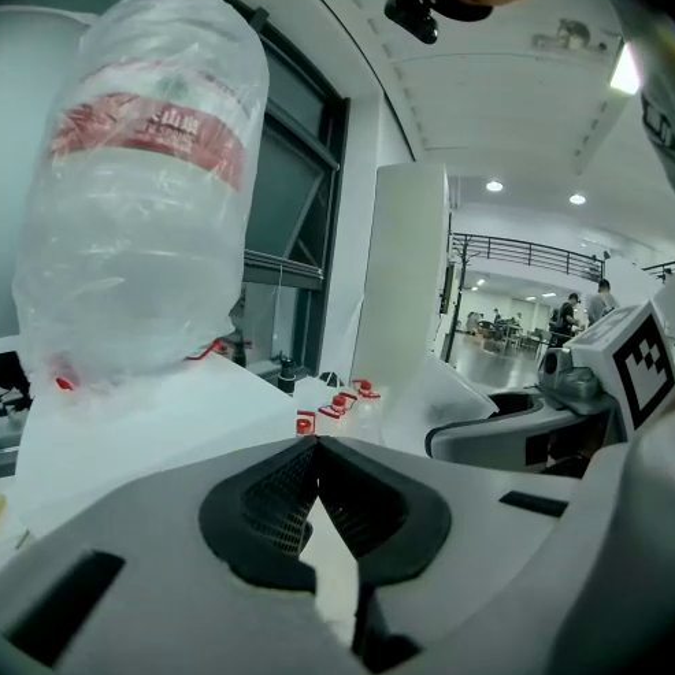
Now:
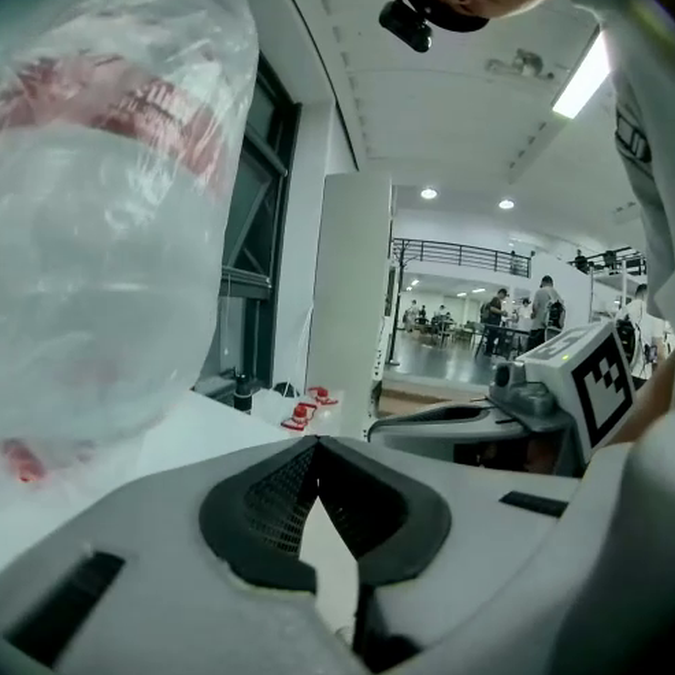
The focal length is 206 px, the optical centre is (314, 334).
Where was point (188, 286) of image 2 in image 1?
[207, 258]
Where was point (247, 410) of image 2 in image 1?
[289, 392]
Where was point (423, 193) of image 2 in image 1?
[489, 186]
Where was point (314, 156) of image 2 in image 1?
[365, 149]
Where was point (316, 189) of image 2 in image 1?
[369, 181]
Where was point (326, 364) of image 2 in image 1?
[374, 358]
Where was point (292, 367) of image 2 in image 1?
[339, 357]
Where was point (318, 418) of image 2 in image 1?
[357, 409]
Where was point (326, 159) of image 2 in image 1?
[377, 151]
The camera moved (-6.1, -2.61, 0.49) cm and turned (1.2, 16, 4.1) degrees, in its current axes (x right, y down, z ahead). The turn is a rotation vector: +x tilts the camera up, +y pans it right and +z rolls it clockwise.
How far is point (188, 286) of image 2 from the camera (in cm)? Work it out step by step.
Match in image 1: (207, 258)
Lens distortion: too large to triangulate
Depth ≈ 14.7 cm
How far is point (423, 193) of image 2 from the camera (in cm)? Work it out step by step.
Match in image 1: (489, 186)
Lens distortion: too large to triangulate
Depth ≈ 468.9 cm
